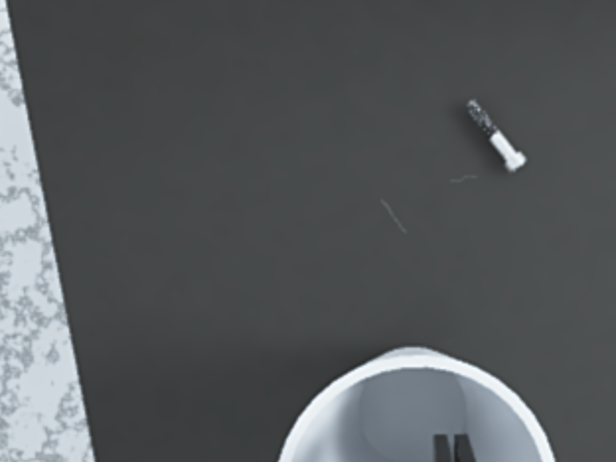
From where the camera stands, is the spot at pixel (0, 459) or the bolt near (496, 137) closer? Reply in plain English.
=> The bolt near (496, 137) is closer to the camera.
how much further back is the spot at pixel (129, 66) compared to the spot at pixel (362, 457)
Reply in plain English.
=> About 0.052 m.
Depth estimate for the cup near (389, 453), please. Reply in plain English.
=> I'd say 0.238 m.
What's the depth to the spot at pixel (222, 457)? Reply in plain English.
=> Estimated at 0.256 m.
what depth is the spot at pixel (500, 257) at
Reply in plain English.
=> I'd say 0.239 m.
Let me know whether the spot at pixel (530, 131) is farther from the camera than 0.1 m. Write 1 for yes and 0 for no.
=> 1
The spot at pixel (338, 194) is how far from the camera? Reply in plain English.
=> 0.255 m.
